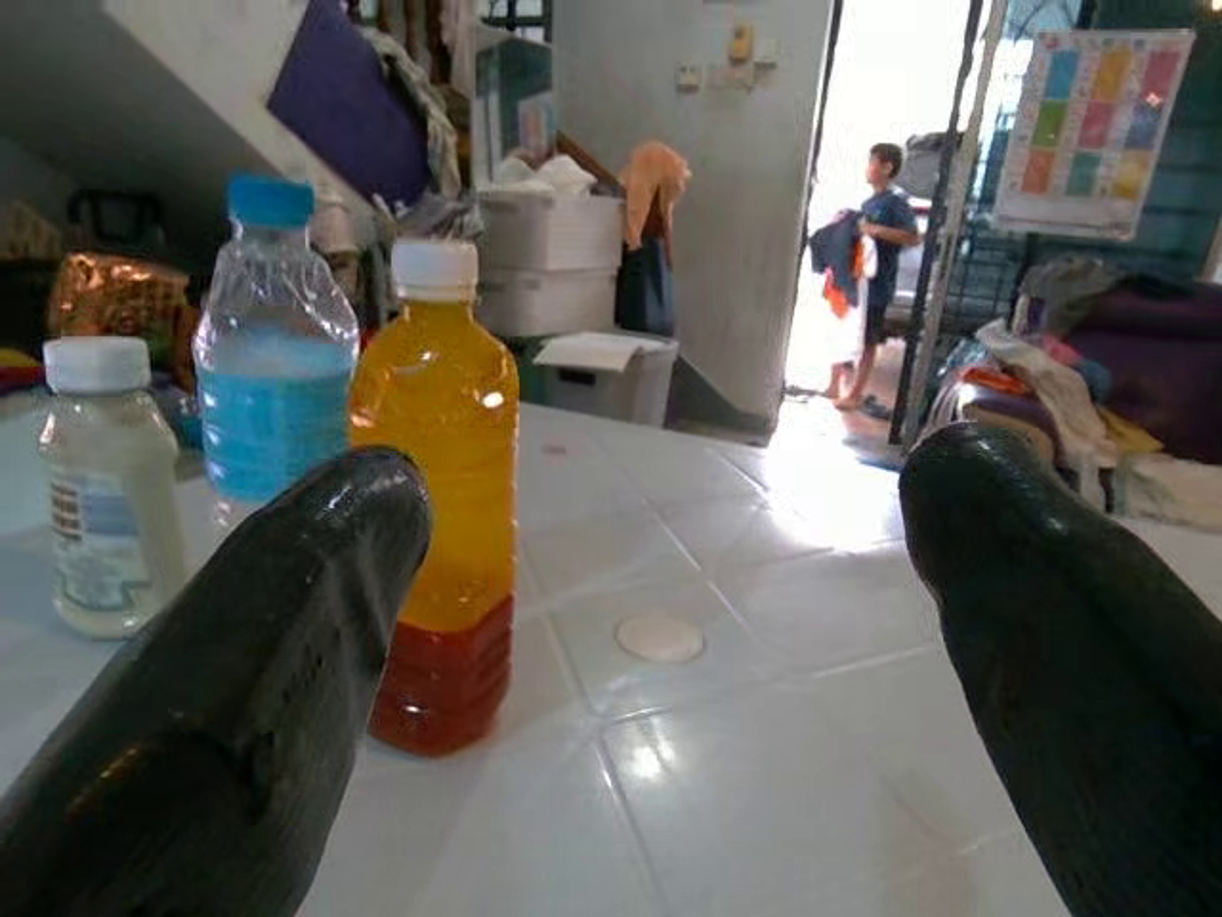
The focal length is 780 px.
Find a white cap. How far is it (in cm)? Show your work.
Location: (83, 363)
Opposite edges: (97, 337), (97, 392)
Apparent size = 392 − 337 = 55 px
Physical size ≈ 2.4 cm
Distance = focal length × physical size / apparent size = 780 × 2.4 / 55 = 34.0 cm
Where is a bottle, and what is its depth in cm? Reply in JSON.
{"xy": [434, 386], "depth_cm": 26.1}
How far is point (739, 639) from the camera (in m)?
0.414
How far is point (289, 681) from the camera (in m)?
0.063
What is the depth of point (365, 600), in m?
0.079
